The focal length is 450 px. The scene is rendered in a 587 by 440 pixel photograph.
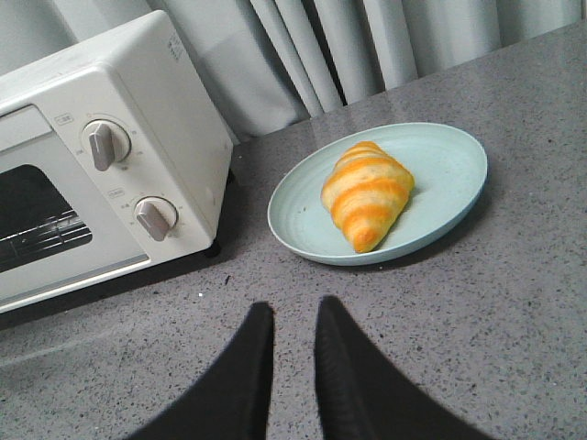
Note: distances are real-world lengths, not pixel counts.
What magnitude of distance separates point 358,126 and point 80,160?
32.7 cm

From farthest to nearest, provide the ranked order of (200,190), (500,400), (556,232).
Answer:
(200,190), (556,232), (500,400)

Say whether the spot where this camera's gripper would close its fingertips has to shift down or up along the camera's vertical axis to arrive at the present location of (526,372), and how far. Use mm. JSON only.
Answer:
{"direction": "down", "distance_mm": 57}

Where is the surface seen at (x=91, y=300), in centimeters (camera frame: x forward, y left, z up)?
(46.6, 21.2, -9.3)

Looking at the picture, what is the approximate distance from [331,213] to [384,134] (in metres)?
0.133

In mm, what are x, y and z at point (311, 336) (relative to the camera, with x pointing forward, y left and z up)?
(324, -10, -91)

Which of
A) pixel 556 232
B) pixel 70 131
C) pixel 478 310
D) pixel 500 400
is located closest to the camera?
pixel 500 400

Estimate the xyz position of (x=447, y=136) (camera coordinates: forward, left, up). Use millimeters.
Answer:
(428, -142, 71)

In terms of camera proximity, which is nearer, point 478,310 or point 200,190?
point 478,310

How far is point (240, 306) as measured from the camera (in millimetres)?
377

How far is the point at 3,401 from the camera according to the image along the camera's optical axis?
0.388m

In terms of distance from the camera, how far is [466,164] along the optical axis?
39.8 centimetres

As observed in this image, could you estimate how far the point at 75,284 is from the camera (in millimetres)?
426

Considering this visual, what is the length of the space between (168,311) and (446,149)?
298mm

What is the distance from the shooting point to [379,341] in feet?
0.984

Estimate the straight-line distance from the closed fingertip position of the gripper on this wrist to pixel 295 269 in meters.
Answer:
0.272

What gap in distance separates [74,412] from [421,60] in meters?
0.574

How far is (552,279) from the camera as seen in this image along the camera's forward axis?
0.950 ft

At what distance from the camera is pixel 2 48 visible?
57.9 cm

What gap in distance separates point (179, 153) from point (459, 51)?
0.417 metres

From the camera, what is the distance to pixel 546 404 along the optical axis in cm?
23.3

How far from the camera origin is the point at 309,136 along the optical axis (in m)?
0.593

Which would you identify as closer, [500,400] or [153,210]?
[500,400]

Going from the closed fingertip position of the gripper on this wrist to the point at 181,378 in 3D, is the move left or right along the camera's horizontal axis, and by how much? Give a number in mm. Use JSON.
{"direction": "left", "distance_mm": 87}

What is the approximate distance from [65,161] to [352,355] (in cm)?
34.9

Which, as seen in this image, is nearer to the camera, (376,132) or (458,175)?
(458,175)

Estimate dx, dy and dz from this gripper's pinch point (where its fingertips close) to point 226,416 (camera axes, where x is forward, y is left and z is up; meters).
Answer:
(-0.051, 0.011, 0.002)
